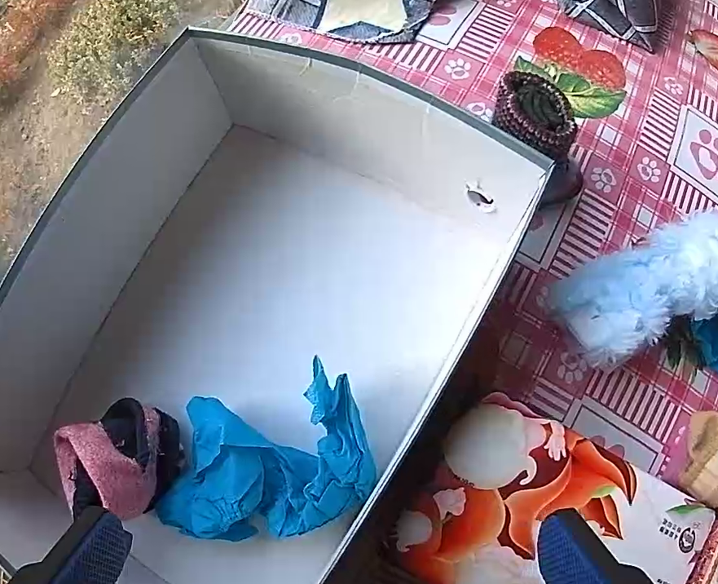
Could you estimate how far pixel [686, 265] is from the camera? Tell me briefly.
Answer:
In this image, the depth of pixel [686, 265] is roughly 232 mm.
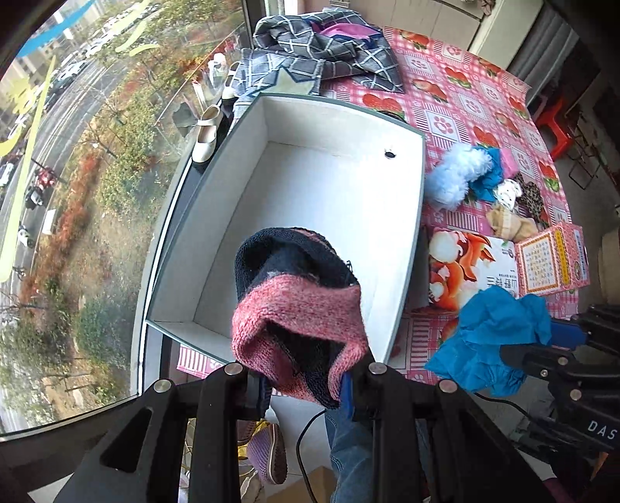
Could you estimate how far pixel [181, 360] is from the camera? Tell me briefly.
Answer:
In this image, the depth of pixel [181, 360] is roughly 257 mm.
